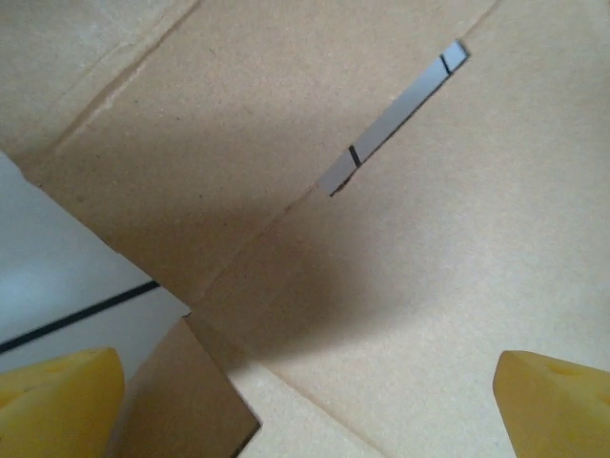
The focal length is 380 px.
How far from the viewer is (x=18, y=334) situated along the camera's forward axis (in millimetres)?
142

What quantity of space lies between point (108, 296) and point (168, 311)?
2.5 cm

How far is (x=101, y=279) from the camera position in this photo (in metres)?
0.156

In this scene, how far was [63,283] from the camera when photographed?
150mm

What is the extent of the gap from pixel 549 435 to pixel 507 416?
15 millimetres

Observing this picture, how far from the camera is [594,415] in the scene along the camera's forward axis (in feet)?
0.197

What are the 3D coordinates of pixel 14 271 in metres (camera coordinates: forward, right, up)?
(0.145, -0.112, -0.016)

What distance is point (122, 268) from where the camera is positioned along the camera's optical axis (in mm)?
160

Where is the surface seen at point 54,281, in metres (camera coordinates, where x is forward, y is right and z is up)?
(0.149, -0.099, -0.020)

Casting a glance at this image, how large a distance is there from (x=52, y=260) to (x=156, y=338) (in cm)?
5.2

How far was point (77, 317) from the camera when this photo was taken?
150 millimetres

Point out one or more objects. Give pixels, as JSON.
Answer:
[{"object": "paper box", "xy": [381, 286]}]

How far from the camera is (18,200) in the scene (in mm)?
149

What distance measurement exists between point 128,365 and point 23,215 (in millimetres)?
74

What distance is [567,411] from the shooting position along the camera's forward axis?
63mm
